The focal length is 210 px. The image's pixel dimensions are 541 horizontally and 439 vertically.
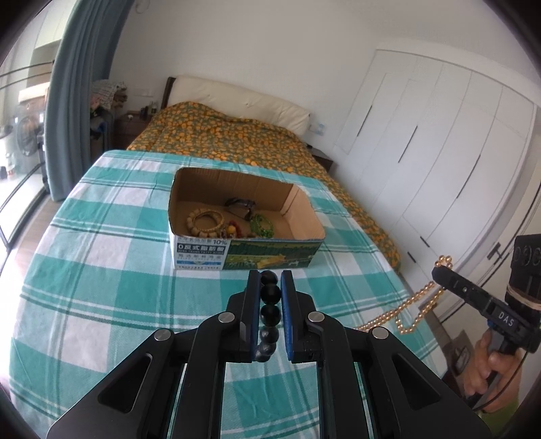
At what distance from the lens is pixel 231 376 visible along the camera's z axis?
0.722ft

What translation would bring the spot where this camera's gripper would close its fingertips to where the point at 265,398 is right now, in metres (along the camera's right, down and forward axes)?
(-0.003, 0.199, 0.076)

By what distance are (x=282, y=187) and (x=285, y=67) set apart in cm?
227.9

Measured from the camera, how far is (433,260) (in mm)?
1466

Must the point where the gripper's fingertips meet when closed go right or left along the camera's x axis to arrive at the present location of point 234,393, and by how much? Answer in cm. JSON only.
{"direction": "left", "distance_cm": 4.3}

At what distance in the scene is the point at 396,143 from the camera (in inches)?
74.39

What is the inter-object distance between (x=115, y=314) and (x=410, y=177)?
234.6 cm

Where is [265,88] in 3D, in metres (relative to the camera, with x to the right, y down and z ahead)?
(-0.038, -1.588, 2.093)

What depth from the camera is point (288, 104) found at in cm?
220.1

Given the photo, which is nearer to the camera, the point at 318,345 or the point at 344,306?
the point at 318,345

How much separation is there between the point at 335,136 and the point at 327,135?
14.0cm

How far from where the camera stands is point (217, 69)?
5.878ft

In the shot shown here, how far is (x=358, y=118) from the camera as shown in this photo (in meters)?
2.408

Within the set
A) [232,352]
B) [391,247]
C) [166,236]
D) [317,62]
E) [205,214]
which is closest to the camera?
[232,352]

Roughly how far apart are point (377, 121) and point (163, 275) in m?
2.728

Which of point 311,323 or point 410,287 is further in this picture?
point 410,287

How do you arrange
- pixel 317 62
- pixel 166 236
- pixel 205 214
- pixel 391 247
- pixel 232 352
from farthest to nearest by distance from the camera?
1. pixel 317 62
2. pixel 391 247
3. pixel 205 214
4. pixel 166 236
5. pixel 232 352

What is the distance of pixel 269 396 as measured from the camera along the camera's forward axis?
0.211 m

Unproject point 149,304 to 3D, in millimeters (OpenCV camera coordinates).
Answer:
(-176, 120, 258)

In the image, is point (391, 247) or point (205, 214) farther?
point (391, 247)

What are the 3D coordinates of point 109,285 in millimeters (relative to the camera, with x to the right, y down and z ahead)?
(-249, 97, 246)

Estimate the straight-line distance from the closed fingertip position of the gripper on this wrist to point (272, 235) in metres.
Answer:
0.345

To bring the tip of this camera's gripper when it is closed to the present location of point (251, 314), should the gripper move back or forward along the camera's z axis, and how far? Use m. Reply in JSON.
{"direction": "back", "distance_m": 0.048}

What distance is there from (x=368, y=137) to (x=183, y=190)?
2.537 meters

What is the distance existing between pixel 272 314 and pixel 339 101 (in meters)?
3.050

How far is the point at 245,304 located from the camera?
0.293 feet

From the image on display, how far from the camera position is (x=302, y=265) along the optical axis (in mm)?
427
